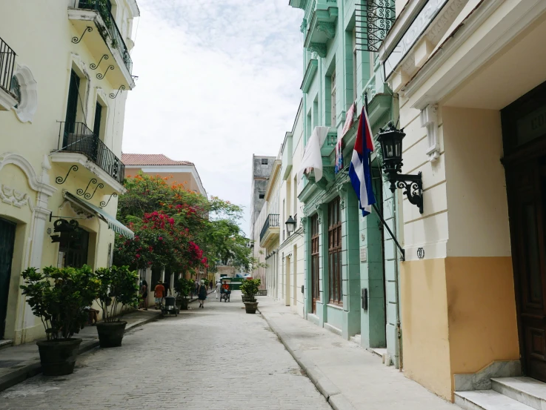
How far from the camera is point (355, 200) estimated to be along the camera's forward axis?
1049 centimetres

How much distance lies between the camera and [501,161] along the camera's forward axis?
5685 millimetres

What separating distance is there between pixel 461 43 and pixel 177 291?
19608 mm

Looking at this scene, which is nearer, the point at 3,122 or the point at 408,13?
the point at 408,13

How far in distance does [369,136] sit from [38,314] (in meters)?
6.20

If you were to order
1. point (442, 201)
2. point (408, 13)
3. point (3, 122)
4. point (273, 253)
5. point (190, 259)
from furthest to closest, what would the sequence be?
point (273, 253) → point (190, 259) → point (3, 122) → point (408, 13) → point (442, 201)

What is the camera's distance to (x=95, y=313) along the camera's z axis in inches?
514

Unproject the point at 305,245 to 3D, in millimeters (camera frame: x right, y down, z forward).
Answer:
(1191, 1461, 16093)

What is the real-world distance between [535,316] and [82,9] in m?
11.9

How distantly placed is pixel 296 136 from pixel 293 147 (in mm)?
1807

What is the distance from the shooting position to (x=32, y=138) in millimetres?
9809

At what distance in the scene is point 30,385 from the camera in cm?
634

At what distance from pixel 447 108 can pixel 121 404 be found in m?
5.54

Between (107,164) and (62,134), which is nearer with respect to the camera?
(62,134)

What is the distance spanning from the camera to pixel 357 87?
987 centimetres

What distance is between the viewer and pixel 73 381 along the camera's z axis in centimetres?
660

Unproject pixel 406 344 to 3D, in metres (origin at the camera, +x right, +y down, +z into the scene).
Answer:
(1.95, 2.03, 6.43)

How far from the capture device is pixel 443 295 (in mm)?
5377

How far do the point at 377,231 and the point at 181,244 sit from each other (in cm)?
1147

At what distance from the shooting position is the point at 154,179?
25287 mm

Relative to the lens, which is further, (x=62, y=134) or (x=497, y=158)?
(x=62, y=134)

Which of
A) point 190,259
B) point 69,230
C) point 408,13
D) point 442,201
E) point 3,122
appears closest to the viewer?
point 442,201

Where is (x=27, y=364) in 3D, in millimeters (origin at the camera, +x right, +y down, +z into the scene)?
(-3990, 2584, 7156)
